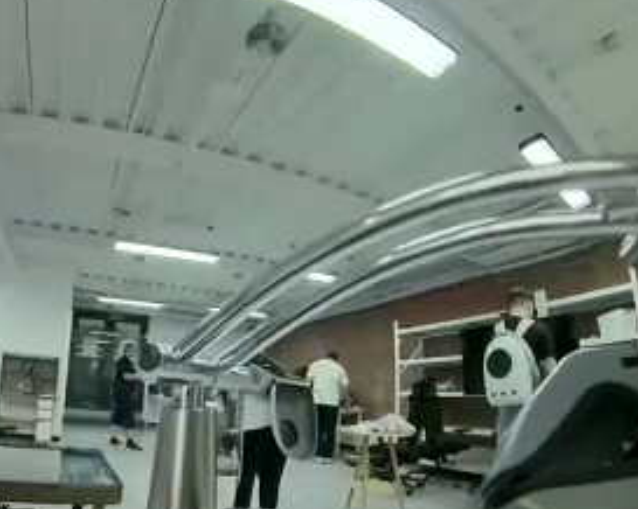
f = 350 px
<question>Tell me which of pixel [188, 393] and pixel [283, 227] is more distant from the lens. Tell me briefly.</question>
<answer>The more distant is pixel [283, 227].</answer>
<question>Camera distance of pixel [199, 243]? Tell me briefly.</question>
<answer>The camera is 4.45 m from pixel [199, 243].</answer>
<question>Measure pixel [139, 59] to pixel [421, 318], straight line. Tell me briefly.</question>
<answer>Roughly 4.84 m.</answer>
